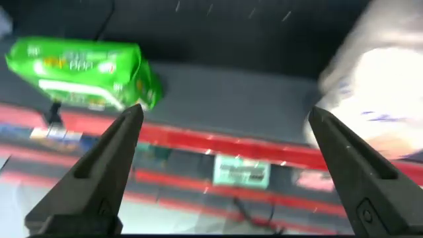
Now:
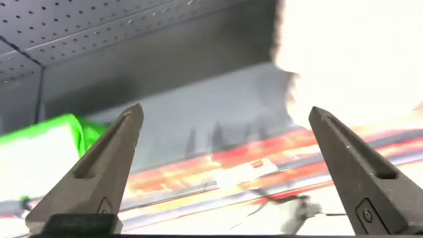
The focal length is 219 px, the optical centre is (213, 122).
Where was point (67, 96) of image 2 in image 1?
[128, 34]
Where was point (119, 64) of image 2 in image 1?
[185, 26]
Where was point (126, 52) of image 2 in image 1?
[195, 19]
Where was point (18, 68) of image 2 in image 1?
out of view
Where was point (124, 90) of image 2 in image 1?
[180, 50]
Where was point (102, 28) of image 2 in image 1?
out of view
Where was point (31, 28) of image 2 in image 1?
out of view
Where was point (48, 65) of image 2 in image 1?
[123, 1]
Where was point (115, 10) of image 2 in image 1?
out of view
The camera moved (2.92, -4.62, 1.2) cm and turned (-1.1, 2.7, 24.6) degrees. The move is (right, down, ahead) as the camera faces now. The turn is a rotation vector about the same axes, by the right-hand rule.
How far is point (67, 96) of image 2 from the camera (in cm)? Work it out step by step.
Match in image 1: (128, 34)
Lens distortion: small
Without the rotation = (128, 34) rotated by (1.1, -2.7, -24.6) degrees = (85, 74)
Shift in y = 74 − 96 = -22 px
Pixels from centre = 74 − 122 = -48 px
Depth = (focal length × move down − pixels from centre × move ahead) ÷ shift = (219 × (-4.62) − (-48) × 1.2) ÷ (-22) = (-1011.78 − (-57.6)) ÷ (-22) = -954.18 ÷ (-22) = 43.4 cm
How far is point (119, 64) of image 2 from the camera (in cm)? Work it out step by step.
Match in image 1: (185, 26)
Lens distortion: small
Without the rotation = (185, 26) rotated by (1.1, -2.7, -24.6) degrees = (135, 43)
Shift in y = 43 − 64 = -21 px
Pixels from centre = 43 − 122 = -79 px
Depth = (focal length × move down − pixels from centre × move ahead) ÷ shift = (219 × (-4.62) − (-79) × 1.2) ÷ (-21) = (-1011.78 − (-94.8)) ÷ (-21) = -916.98 ÷ (-21) = 43.7 cm
